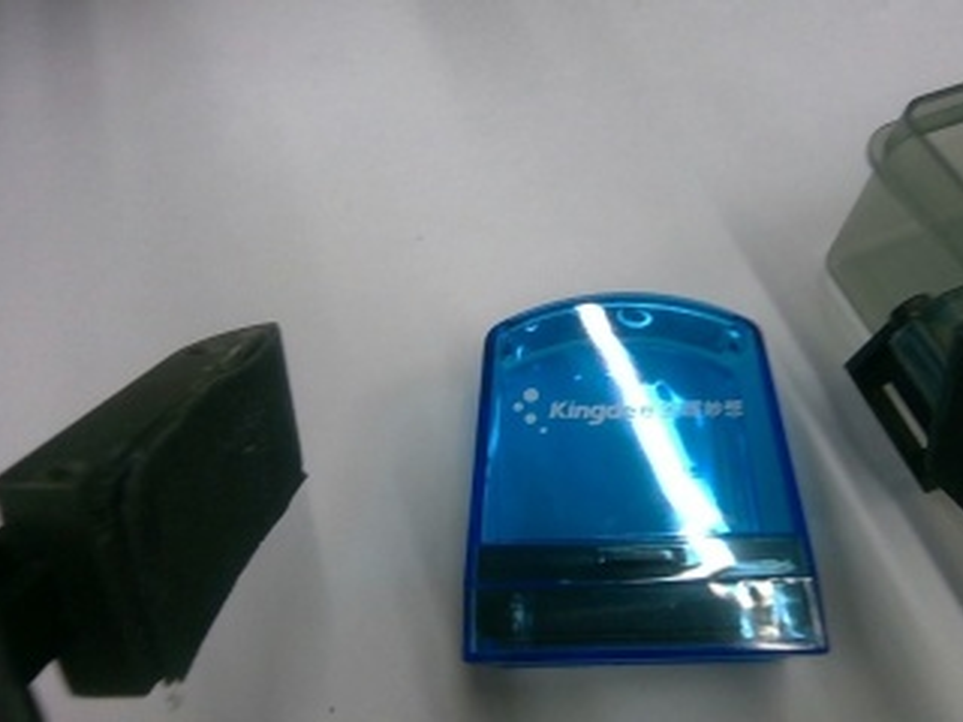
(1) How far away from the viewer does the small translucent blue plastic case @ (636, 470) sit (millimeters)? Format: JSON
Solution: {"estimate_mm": 98}
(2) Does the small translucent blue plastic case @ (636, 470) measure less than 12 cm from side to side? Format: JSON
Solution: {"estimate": true}
